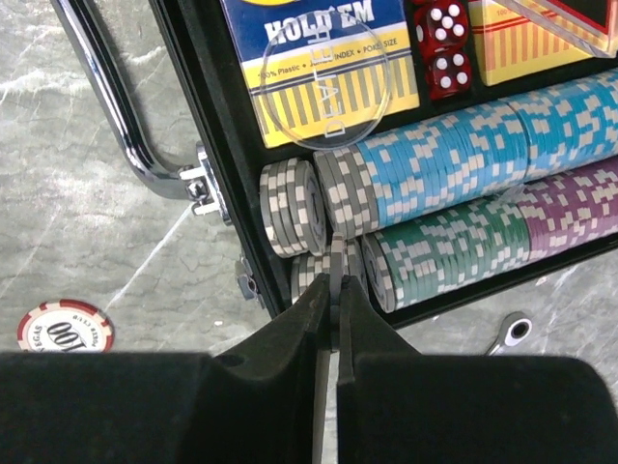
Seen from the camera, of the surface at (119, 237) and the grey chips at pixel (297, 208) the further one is the surface at (119, 237).
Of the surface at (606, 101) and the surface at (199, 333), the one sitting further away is the surface at (199, 333).
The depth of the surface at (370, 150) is 165 millimeters.
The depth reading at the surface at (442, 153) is 162 millimeters.
